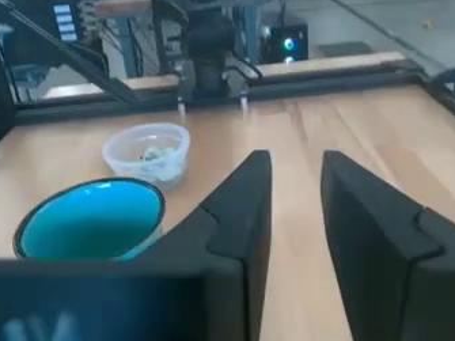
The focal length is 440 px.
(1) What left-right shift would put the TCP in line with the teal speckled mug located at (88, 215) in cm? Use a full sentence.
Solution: The side-to-side move that centers the gripper on the teal speckled mug located at (88, 215) is 15.5cm to the left.
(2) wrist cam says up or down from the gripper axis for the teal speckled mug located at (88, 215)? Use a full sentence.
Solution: In image space, the end effector points at the teal speckled mug located at (88, 215) after moving down.
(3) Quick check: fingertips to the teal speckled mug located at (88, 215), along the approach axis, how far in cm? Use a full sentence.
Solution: The axial distance from the jaws to the teal speckled mug located at (88, 215) is 23.1cm.
